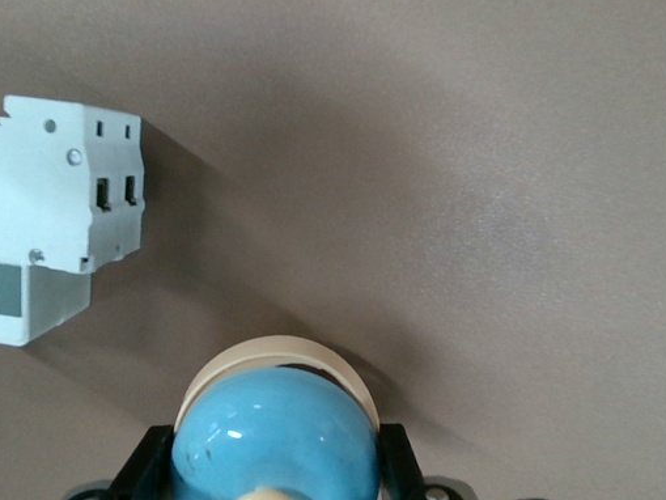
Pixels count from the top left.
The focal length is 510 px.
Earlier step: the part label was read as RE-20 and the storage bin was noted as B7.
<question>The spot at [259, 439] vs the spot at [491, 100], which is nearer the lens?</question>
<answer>The spot at [259, 439]</answer>
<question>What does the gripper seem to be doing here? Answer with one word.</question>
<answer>Grasping</answer>
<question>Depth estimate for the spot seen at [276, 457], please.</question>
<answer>12cm</answer>
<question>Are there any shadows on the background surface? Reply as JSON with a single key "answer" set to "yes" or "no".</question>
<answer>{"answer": "yes"}</answer>
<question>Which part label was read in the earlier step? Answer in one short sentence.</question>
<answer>The part label was RE-20.</answer>
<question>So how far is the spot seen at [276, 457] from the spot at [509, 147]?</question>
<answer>11cm</answer>
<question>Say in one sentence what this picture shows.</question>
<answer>A shiny blue rounded object with a cream-coloured ring sits between two black gripper fingers, with a white boxy device to the left on a plain brownish-beige surface.</answer>
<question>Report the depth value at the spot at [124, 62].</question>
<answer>15cm</answer>
